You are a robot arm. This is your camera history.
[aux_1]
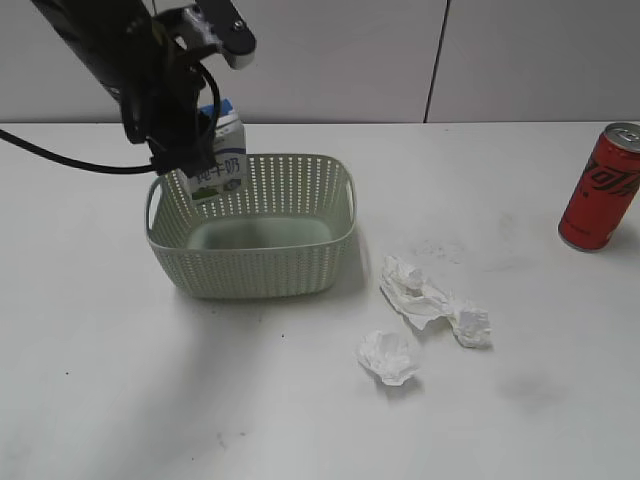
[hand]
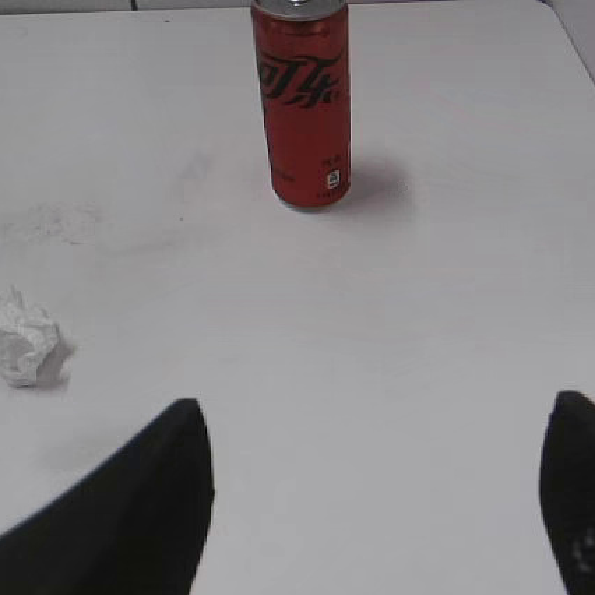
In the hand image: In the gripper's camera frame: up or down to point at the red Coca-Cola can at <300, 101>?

up

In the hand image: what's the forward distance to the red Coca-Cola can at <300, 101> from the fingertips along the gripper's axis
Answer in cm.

32.5

